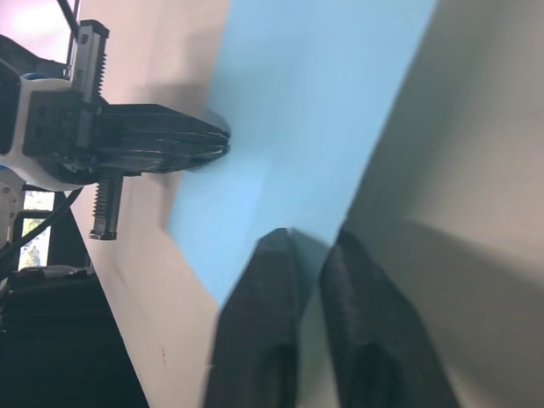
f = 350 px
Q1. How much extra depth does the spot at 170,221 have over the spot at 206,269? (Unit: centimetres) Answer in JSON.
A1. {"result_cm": 4.8}

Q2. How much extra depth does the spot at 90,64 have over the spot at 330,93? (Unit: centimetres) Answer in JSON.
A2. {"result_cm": 8.7}

